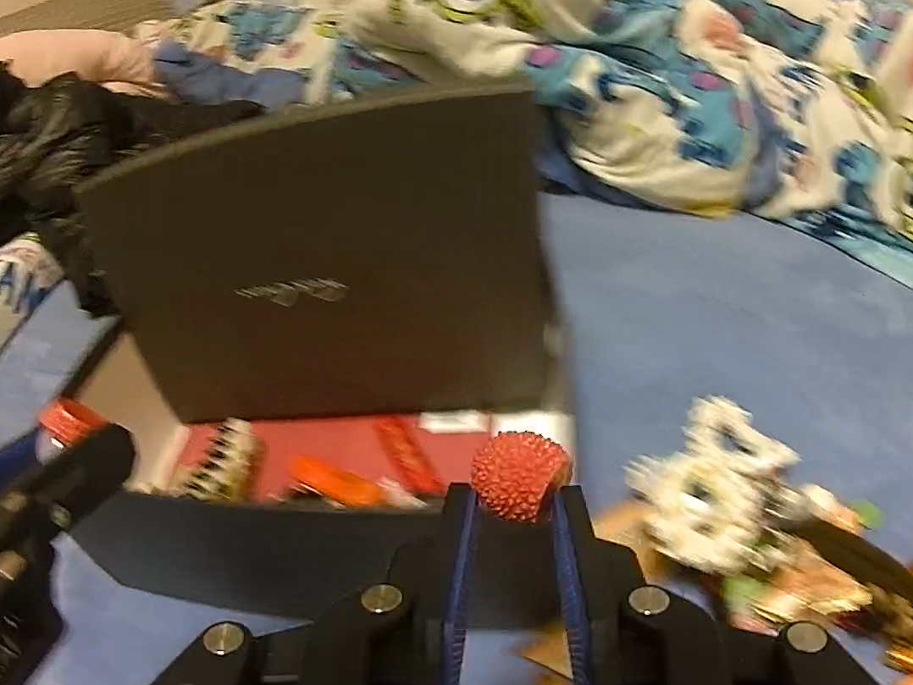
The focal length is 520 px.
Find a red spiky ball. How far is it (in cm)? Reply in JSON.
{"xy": [514, 469], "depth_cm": 12.0}
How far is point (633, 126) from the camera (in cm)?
57.2
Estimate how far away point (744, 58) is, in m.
0.567
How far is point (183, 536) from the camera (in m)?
0.200
